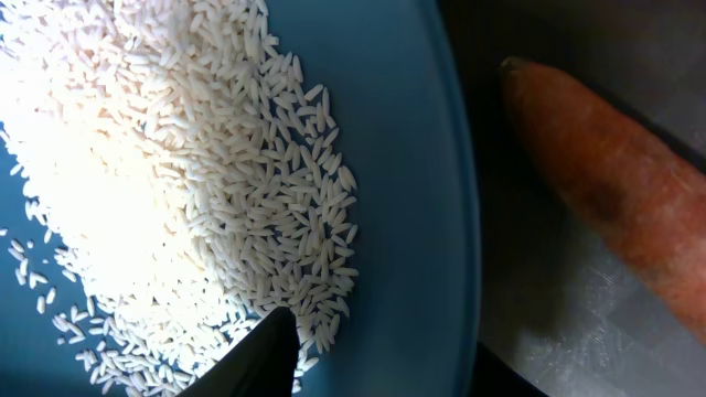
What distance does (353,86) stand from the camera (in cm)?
8.4

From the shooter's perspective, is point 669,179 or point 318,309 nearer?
point 669,179

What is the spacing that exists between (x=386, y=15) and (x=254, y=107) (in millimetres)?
40

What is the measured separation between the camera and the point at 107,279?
119 mm

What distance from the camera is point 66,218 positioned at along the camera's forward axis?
0.12m

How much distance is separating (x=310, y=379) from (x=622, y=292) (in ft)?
0.28

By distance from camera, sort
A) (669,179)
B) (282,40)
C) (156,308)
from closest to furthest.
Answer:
(669,179) → (282,40) → (156,308)

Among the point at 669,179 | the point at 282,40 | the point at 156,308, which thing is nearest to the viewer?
the point at 669,179

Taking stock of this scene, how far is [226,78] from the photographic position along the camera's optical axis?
93 mm

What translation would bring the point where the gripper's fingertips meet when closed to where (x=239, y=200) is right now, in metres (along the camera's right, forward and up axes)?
(-0.031, 0.004, 0.034)

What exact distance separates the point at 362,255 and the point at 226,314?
0.05m

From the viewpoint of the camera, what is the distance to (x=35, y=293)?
131 millimetres

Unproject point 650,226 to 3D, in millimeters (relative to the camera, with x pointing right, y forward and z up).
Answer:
(54, 65, -5)

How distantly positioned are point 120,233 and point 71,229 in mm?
21

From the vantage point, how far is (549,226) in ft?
0.29

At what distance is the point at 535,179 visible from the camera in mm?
86

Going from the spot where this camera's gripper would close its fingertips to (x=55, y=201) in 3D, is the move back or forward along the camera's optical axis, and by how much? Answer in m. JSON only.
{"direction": "forward", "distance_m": 0.022}

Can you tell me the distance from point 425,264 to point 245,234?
5.1 centimetres

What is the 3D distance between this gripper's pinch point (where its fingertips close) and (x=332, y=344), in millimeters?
10

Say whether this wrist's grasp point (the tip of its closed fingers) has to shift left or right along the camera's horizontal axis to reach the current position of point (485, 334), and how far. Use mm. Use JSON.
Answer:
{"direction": "right", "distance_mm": 36}

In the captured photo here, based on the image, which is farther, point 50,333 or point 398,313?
point 50,333

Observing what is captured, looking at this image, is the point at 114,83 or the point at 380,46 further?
the point at 114,83

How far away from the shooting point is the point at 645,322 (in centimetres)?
8.6

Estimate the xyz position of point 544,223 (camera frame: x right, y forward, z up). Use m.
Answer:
(0.046, 0.088, -0.006)

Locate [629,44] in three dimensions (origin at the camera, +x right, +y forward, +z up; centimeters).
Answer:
(5.9, 7.7, 3.4)

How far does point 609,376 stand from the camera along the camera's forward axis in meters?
0.09

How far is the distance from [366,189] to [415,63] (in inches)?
1.21
